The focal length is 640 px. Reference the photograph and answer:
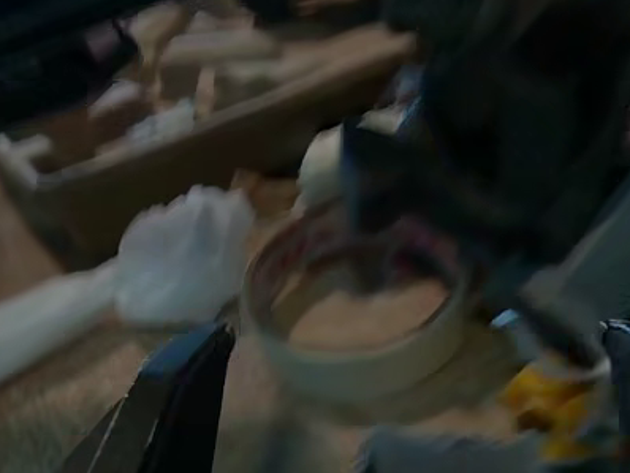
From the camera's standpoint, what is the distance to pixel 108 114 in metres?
0.35

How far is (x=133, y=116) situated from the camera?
0.35 meters

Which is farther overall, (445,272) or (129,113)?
(129,113)

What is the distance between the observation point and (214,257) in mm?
245

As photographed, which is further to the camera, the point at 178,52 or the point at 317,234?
the point at 178,52

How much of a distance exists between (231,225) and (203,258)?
0.67 inches

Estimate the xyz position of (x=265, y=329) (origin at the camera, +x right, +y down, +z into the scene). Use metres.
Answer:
(-0.017, 0.033, 0.227)

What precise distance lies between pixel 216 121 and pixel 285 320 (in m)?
0.10

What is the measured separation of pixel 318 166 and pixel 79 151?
0.15 metres

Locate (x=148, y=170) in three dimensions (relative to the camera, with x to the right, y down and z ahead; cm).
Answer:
(-7.2, -2.9, 28.7)

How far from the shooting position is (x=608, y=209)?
0.556 ft

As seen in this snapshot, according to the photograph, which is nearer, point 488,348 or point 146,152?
point 488,348

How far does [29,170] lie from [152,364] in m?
0.23

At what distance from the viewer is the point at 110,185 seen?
28.3cm

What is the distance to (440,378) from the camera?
0.20 metres

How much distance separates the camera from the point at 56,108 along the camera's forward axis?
0.17 meters

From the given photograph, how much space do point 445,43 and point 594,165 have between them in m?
0.06

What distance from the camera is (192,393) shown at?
8.7 cm

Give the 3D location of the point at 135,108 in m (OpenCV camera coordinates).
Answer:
(-0.095, -0.068, 0.353)

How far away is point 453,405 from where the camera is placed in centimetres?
18.8

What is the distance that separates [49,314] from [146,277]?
0.122 feet
